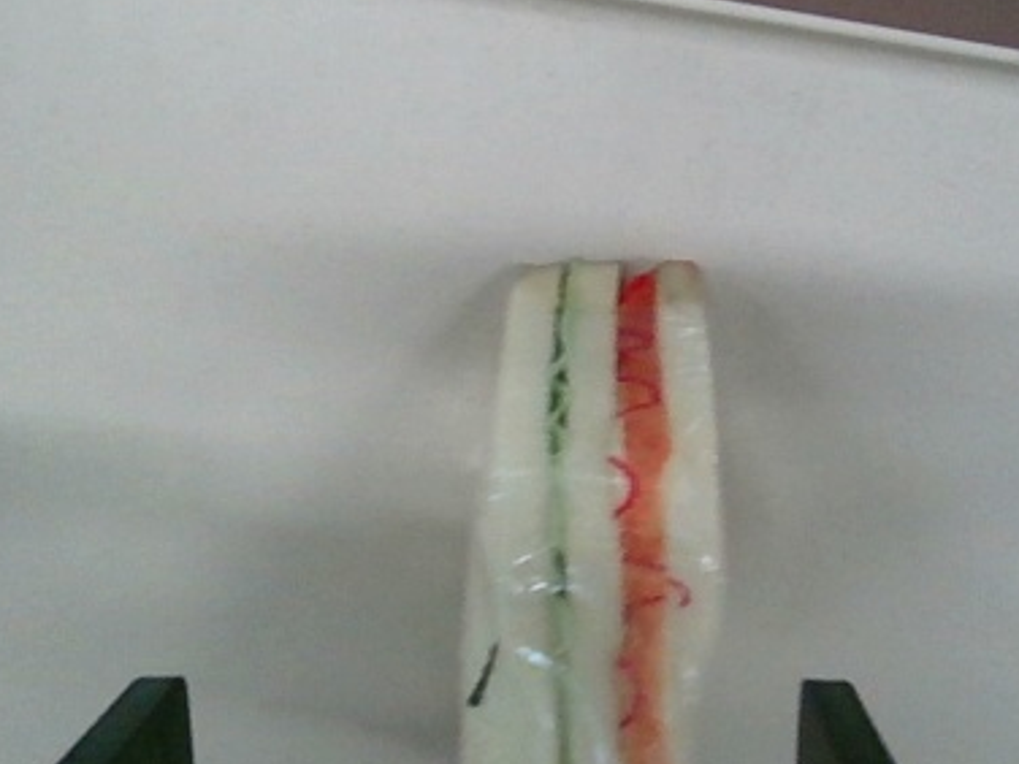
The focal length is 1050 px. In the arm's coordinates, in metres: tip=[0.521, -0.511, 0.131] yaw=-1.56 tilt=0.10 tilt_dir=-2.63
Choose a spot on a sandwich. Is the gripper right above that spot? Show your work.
Sandwich: at (597, 619)
Where the gripper would land: (508, 559)
Error right in the image: about 0.018 m
Error up in the image: about -0.009 m
Image right, in the arm's axes = (cos(yaw), sin(yaw)) = (cos(-1.56), sin(-1.56)) = (0.011, -1.000)
Image up, in the arm's axes = (-sin(yaw), cos(yaw)) = (1.000, 0.011)
Move = error right * image right + error up * image up = 0.018 * (0.011, -1.000) + (-0.009) * (1.000, 0.011) = (-0.009, -0.018) m
Goal = tip + move = (0.521, -0.511) + (-0.009, -0.018) = (0.512, -0.529) m
Length of the move = sqrt((-0.009)^2 + (-0.018)^2) = 0.02012 m
Lined up (within 0.02 m)? 0.02012 >= 0.02, so no
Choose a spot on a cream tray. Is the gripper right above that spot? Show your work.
Cream tray: at (112, 239)
Where the gripper would land: (508, 559)
Error right in the image: about -0.098 m
Error up in the image: about 0.057 m
Image right, in the arm's axes = (cos(yaw), sin(yaw)) = (cos(-1.56), sin(-1.56)) = (0.011, -1.000)
Image up, in the arm's axes = (-sin(yaw), cos(yaw)) = (1.000, 0.011)
Move = error right * image right + error up * image up = -0.098 * (0.011, -1.000) + 0.057 * (1.000, 0.011) = (0.056, 0.099) m
Goal = tip + move = (0.521, -0.511) + (0.056, 0.099) = (0.577, -0.412) m
Length of the move = sqrt(0.056^2 + 0.099^2) = 0.114 m
Lined up (within 0.02 m)? 0.114 >= 0.02, so no
